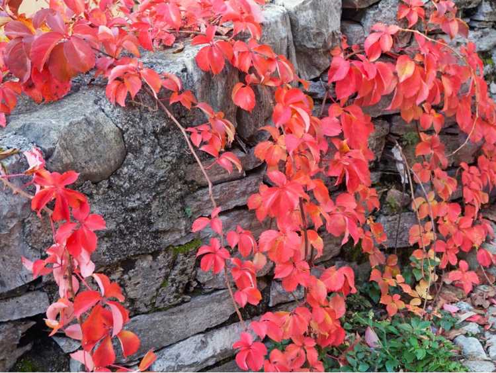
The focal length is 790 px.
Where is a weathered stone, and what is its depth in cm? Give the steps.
Pixel: (74, 136)
Edge pixels: (14, 112), (124, 156)
Span in pixels = sqrt((124 - 14)^2 + (156 - 112)^2) = 118 px
True span: about 29.7 cm
Distance from the camera = focal length * true span / span in pixels = 790 * 29.7 / 118 = 198.8 cm
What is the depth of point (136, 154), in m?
2.08
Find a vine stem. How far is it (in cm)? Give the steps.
Pixel: (209, 183)
Edge pixels: (147, 88), (245, 328)
Span in pixels = sqrt((245 - 147)^2 + (328 - 88)^2) = 259 px
True span: about 67.6 cm
Distance from the camera = focal length * true span / span in pixels = 790 * 67.6 / 259 = 206.2 cm
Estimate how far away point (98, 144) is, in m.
2.01
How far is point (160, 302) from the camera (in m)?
2.23
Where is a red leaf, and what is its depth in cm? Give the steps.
Pixel: (43, 48)
Edge pixels: (33, 65), (54, 32)
Span in pixels = sqrt((54 - 33)^2 + (65 - 32)^2) = 39 px
True span: about 9.1 cm
Distance from the camera = focal length * true span / span in pixels = 790 * 9.1 / 39 = 184.3 cm
